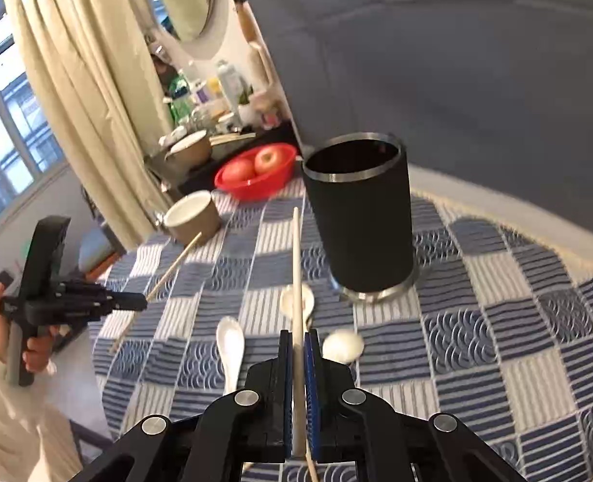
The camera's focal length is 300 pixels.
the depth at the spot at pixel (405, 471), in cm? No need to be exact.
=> 4 cm
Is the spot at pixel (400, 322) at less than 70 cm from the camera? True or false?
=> true
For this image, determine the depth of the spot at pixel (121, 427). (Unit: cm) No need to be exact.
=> 28 cm
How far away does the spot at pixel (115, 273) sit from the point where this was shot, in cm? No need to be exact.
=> 57 cm
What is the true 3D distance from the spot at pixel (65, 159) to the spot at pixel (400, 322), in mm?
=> 2884 mm
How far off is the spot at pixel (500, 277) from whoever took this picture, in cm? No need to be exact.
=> 30 cm
